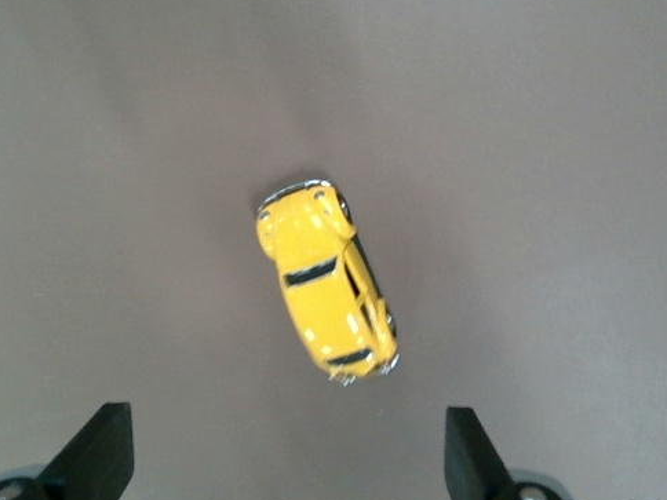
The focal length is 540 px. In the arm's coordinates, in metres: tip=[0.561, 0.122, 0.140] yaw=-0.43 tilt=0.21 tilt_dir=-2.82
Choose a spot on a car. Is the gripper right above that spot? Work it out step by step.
Car: at (342, 317)
Going straight down, the gripper lands at: (336, 293)
Error right in the image ≈ 0.003 m
Error up in the image ≈ -0.013 m
Image right, in the arm's axes = (cos(yaw), sin(yaw)) = (cos(-0.43), sin(-0.43)) = (0.909, -0.417)
Image up, in the arm's axes = (-sin(yaw), cos(yaw)) = (0.417, 0.909)
Move = error right * image right + error up * image up = 0.003 * (0.909, -0.417) + (-0.013) * (0.417, 0.909) = (-0.003, -0.013) m
New position = tip + move = (0.561, 0.122) + (-0.003, -0.013) = (0.558, 0.109) m
Distance to move = sqrt((-0.003)^2 + (-0.013)^2) = 0.013 m
Lined up (within 0.02 m)? 0.013 < 0.02, so yes
